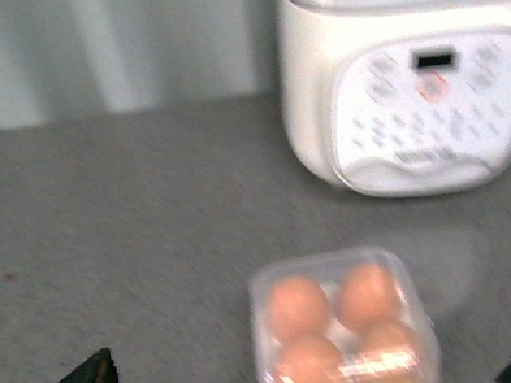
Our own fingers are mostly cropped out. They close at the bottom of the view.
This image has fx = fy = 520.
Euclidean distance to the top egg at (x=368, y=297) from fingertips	8.7 inches.
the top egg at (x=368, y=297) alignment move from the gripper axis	Right: 2.2 inches and down: 4.3 inches.
